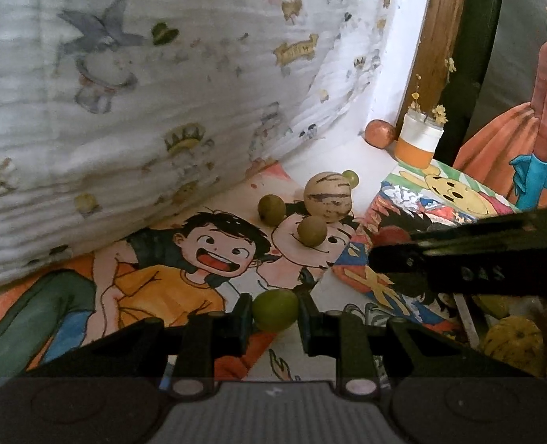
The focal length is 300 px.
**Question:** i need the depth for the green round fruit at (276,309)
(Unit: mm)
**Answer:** 143 mm.

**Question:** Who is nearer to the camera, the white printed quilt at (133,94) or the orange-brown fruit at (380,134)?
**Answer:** The white printed quilt.

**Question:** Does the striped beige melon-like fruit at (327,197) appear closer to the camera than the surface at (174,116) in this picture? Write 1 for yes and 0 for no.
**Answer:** 0

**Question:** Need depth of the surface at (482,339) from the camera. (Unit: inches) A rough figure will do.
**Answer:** 7 in.

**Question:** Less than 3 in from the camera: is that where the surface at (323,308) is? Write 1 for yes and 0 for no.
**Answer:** 0

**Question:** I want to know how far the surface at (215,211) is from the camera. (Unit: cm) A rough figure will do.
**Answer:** 27 cm.

